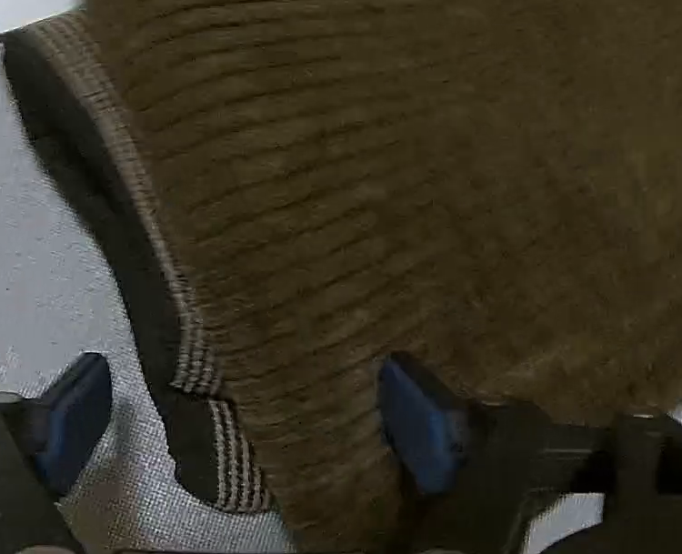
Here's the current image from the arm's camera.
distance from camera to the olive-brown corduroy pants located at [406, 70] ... 17.9 cm
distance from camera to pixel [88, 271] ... 20.7 cm
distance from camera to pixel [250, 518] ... 17.5 cm
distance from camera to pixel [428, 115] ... 17.8 cm
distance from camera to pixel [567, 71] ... 20.1 cm
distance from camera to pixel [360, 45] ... 17.6 cm
